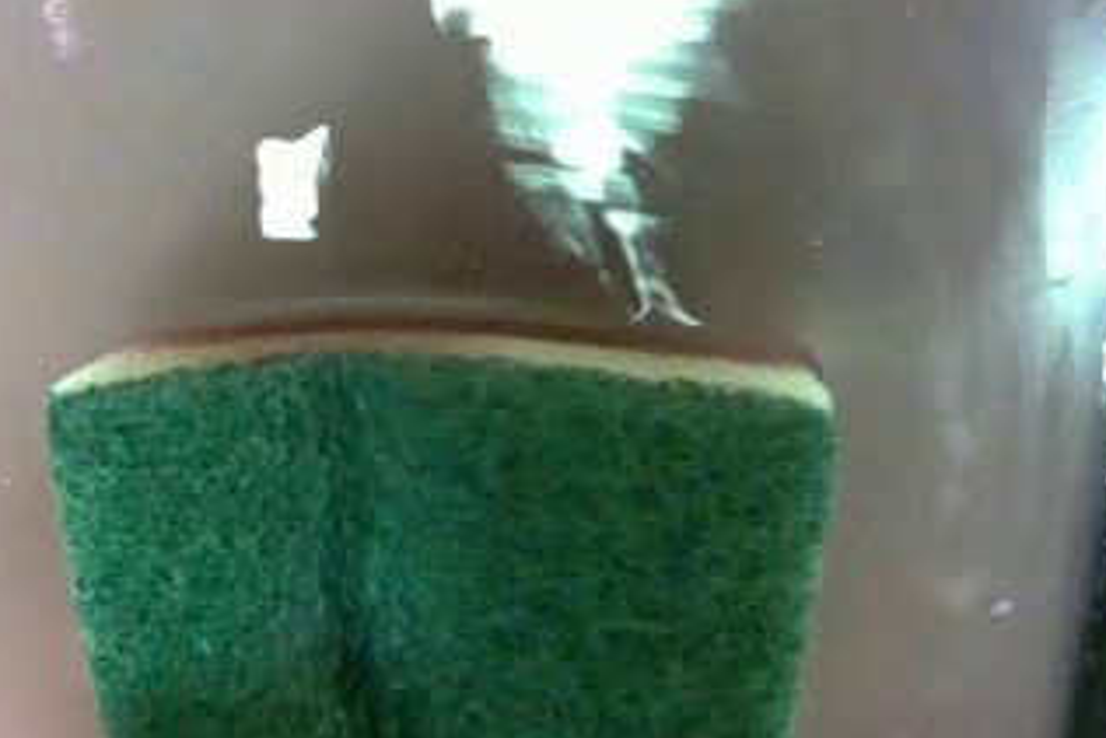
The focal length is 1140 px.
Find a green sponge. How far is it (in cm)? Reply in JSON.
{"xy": [442, 536], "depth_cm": 7.8}
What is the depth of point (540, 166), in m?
0.10
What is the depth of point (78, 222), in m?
0.10
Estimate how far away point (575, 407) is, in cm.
7.4
